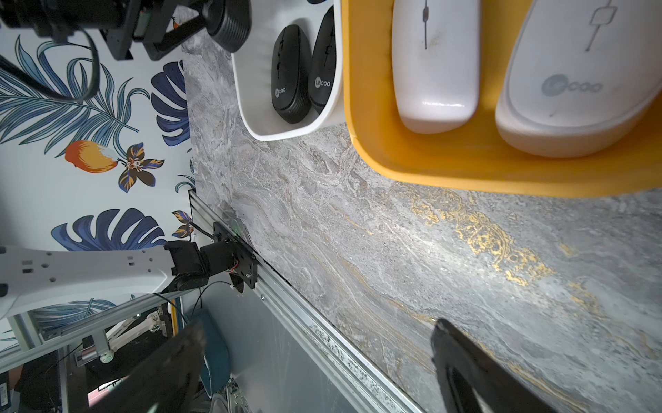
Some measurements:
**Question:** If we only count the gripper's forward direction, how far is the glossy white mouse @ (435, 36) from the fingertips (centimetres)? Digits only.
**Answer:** 11.1

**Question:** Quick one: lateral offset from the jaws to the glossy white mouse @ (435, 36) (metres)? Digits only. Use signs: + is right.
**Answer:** 0.070

